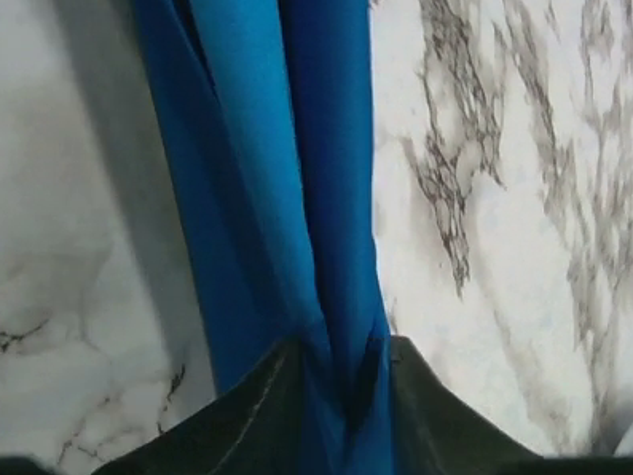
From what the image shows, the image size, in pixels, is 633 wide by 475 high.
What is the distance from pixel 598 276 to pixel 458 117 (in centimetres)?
16.4

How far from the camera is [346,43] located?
0.145m

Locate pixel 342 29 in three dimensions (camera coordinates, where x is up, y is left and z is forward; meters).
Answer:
(0.047, -0.006, 0.145)

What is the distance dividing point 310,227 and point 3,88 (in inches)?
2.98

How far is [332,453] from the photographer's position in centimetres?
14.9

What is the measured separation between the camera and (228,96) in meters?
0.137

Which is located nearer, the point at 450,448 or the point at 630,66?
the point at 450,448

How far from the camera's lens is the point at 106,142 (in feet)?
0.539

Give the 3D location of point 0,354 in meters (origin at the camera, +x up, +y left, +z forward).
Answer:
(-0.027, 0.073, 0.149)

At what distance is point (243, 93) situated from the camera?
13.6cm

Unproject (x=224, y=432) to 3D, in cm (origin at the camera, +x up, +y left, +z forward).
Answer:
(-2.8, 1.3, 8.9)

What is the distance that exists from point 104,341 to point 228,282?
0.116 feet

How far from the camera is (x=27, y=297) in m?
0.153

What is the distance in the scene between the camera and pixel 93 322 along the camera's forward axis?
16.3 centimetres

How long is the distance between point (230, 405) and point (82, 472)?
0.276ft

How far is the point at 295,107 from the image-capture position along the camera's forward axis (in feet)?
0.480

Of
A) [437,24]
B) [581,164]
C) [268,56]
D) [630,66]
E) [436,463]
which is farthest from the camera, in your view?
[630,66]

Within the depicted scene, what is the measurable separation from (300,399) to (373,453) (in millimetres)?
25

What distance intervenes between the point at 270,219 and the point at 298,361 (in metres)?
0.032

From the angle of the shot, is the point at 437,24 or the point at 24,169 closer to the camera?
the point at 24,169

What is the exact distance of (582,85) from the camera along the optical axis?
0.335 meters

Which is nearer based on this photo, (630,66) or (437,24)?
(437,24)

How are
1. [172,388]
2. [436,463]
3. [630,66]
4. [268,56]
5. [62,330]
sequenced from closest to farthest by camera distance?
1. [436,463]
2. [268,56]
3. [62,330]
4. [172,388]
5. [630,66]
